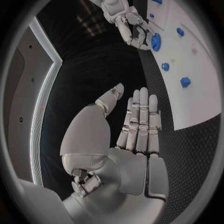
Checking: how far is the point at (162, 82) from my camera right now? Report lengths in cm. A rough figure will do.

19 centimetres

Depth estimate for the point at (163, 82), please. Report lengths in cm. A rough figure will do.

18 centimetres

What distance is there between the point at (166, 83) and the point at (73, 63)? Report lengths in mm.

1749 millimetres

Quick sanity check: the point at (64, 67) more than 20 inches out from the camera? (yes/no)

yes

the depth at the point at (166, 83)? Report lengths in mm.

158 millimetres

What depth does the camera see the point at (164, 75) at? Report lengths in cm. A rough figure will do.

16 centimetres

